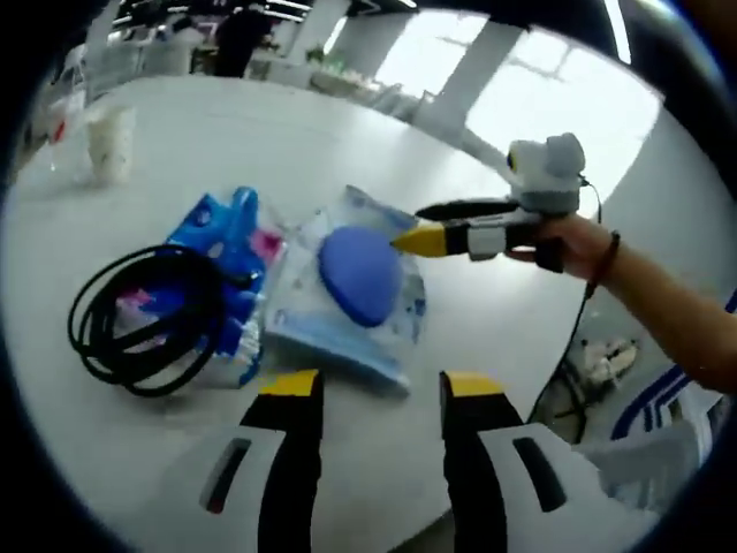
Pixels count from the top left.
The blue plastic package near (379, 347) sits 16.2 centimetres from the camera.
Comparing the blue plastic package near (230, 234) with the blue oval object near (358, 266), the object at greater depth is the blue oval object.
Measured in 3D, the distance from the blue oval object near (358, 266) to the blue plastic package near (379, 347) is 7.1 centimetres.
